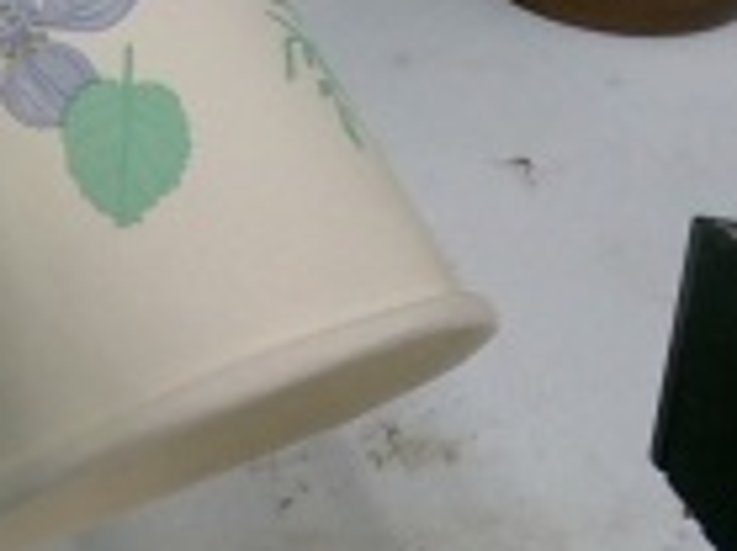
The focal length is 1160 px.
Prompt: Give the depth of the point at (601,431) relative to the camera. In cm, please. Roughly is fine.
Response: 28 centimeters.

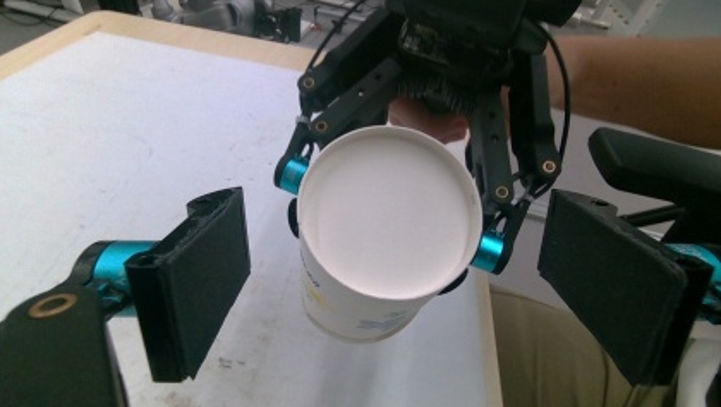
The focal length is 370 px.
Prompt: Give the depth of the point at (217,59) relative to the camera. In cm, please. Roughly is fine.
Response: 49 centimeters.

